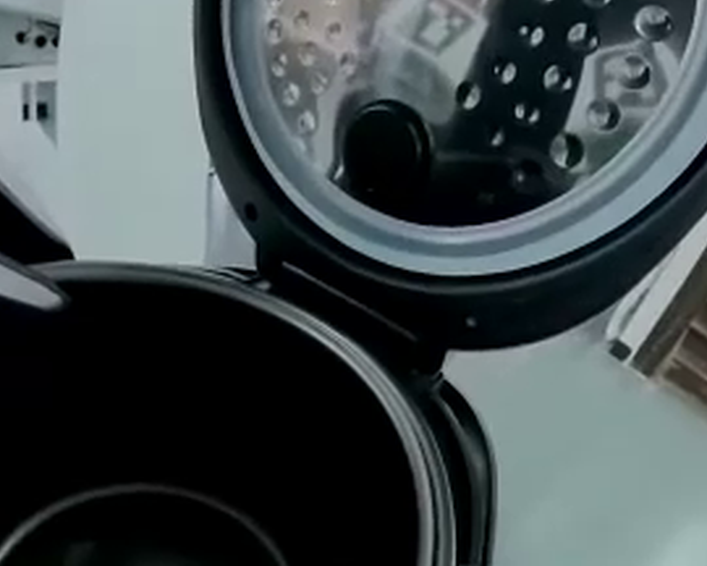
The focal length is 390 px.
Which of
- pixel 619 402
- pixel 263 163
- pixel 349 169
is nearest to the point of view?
pixel 349 169

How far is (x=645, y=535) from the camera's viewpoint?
0.888m

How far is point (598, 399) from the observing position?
1.473 m

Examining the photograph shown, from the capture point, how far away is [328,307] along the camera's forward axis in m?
0.208

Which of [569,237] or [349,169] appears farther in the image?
[349,169]

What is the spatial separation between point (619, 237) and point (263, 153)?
17.5 cm

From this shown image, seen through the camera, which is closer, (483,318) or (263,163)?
(483,318)

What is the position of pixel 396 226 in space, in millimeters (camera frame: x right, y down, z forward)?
(19, -26, 182)

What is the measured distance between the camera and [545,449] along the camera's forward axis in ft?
3.919

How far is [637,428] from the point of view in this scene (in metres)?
1.335

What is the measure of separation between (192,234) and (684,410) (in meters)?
2.196

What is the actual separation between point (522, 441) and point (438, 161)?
1.338 metres

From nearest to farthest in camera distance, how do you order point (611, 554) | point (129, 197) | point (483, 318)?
1. point (483, 318)
2. point (129, 197)
3. point (611, 554)

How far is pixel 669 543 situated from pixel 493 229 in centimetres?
147.3

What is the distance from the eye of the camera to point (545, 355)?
171.1 centimetres

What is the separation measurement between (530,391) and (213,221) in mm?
1311

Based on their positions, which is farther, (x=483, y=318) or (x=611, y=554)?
(x=611, y=554)

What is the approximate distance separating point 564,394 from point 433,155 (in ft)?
5.422

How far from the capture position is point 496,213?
0.497ft

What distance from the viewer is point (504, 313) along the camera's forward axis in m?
0.148

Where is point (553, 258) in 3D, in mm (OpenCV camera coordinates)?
(72, -11, 134)

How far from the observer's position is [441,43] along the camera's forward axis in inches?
5.74

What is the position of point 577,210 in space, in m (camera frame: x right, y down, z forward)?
(0.077, -0.028, 0.128)
